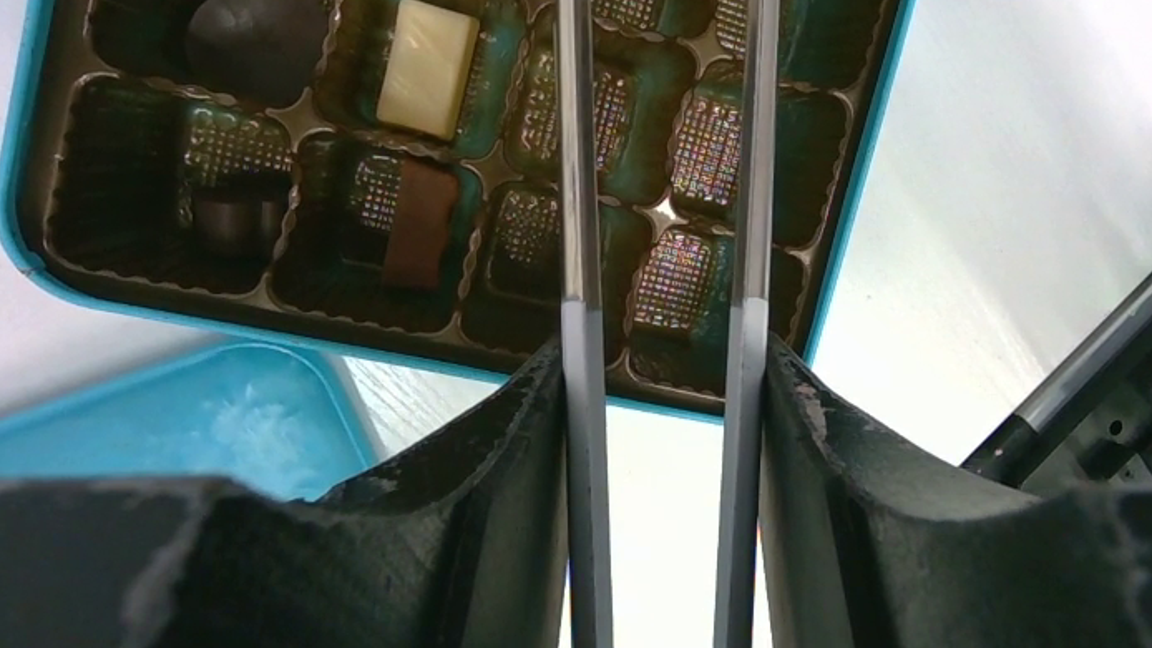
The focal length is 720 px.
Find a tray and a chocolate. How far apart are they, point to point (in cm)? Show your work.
Tray: pixel (123, 137), depth ≈ 15.8 cm
Chocolate: pixel (256, 34), depth ≈ 17.2 cm
Offset in the image plane ≈ 3.5 cm
Depth offset = 17.2 - 15.8 = 1.4 cm
Straight-line distance = sqrt(offset in the image plane^2 + depth offset^2) = sqrt(3.5^2 + 1.4^2) = 3.8 cm
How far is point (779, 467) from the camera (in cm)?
10.1
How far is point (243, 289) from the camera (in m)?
0.161
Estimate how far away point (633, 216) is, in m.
0.204
